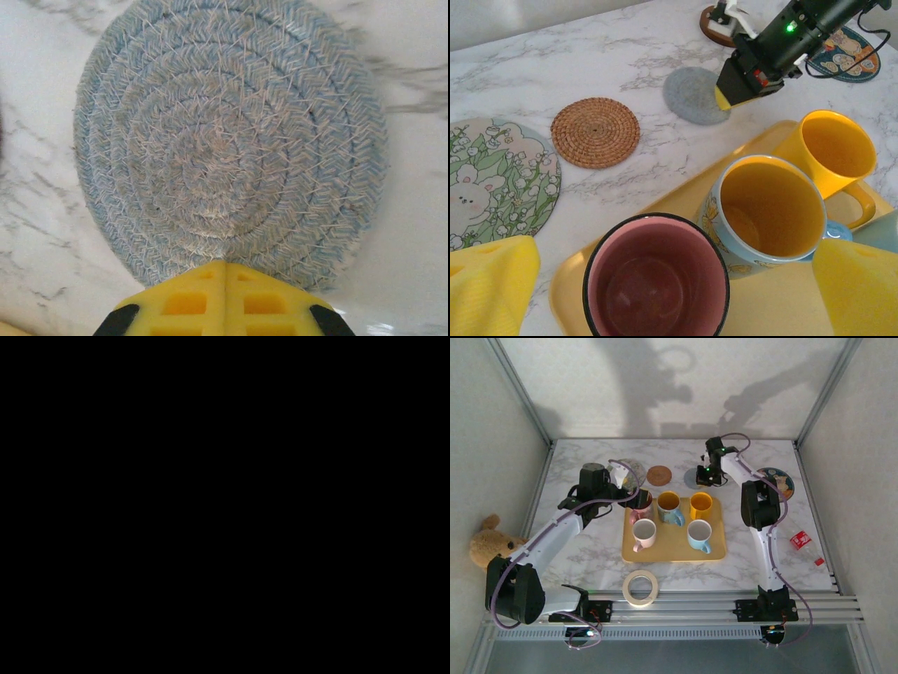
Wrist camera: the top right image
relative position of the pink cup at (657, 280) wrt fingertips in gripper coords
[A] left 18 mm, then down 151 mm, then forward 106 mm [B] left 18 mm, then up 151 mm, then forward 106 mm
[A] left 18 mm, then down 151 mm, then forward 106 mm
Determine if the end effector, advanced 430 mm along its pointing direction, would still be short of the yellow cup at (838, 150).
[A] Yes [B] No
[B] No
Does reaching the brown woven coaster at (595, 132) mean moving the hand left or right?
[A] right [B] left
[B] left
